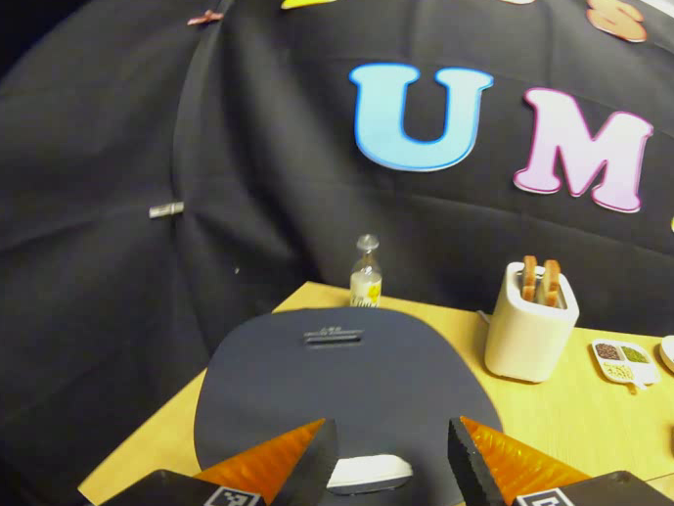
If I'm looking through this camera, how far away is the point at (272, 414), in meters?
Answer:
0.195 meters
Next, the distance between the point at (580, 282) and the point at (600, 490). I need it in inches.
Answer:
31.8 inches
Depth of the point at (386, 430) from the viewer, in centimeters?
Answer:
18.0 centimeters
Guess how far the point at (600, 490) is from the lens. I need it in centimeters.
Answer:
4.0 centimeters
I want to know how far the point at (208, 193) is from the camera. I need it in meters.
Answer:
0.870 meters
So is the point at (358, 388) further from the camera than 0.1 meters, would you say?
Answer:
Yes
